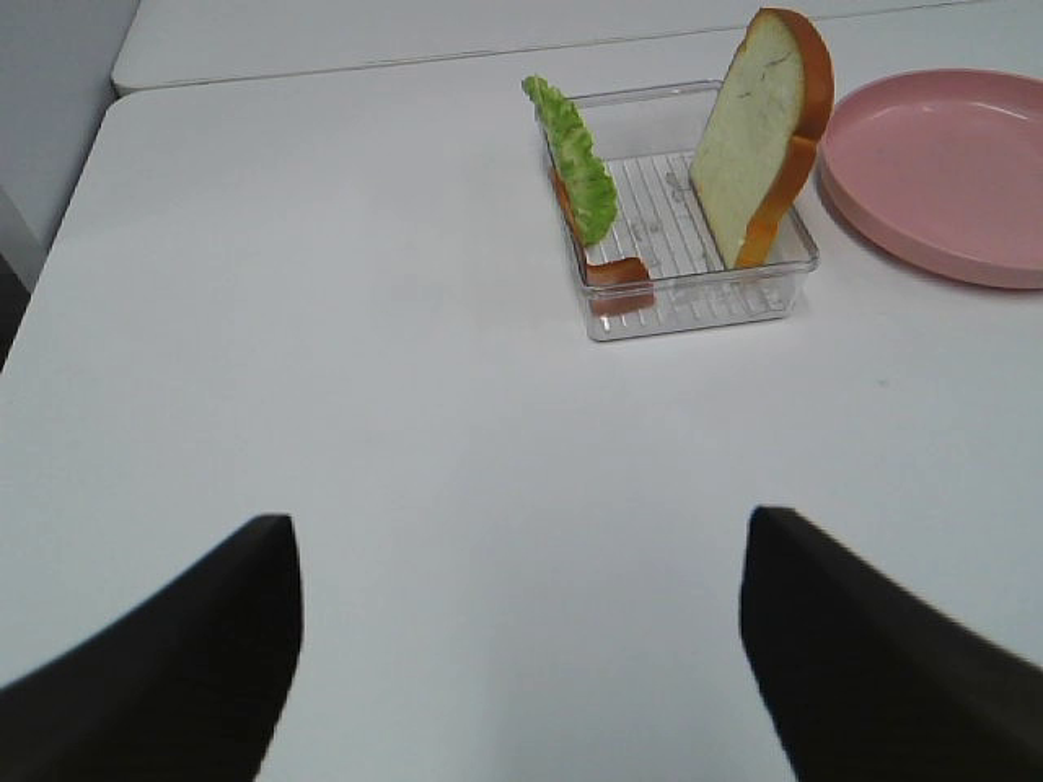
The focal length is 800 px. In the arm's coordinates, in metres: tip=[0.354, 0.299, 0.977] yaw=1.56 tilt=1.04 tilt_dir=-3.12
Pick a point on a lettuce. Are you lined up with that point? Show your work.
Lettuce: at (576, 155)
Where the gripper would land if lowered vertically: below the picture
Offset right in the picture ≈ 0.029 m
Offset up in the picture ≈ 0.357 m
Picture right, in the arm's axes = (cos(yaw), sin(yaw)) = (cos(1.56), sin(1.56)) = (0.011, 1.000)
Picture up, in the arm's axes = (-sin(yaw), cos(yaw)) = (-1.000, 0.011)
Move = offset right * picture right + offset up * picture up = 0.029 * (0.011, 1.000) + 0.357 * (-1.000, 0.011) = (-0.357, 0.033) m
Target = tip + move = (0.354, 0.299) + (-0.357, 0.033) = (-0.003, 0.332) m
Distance to move = sqrt((-0.357)^2 + 0.033^2) = 0.359 m
Lined up (within 0.02 m)? 0.359 >= 0.02, so no
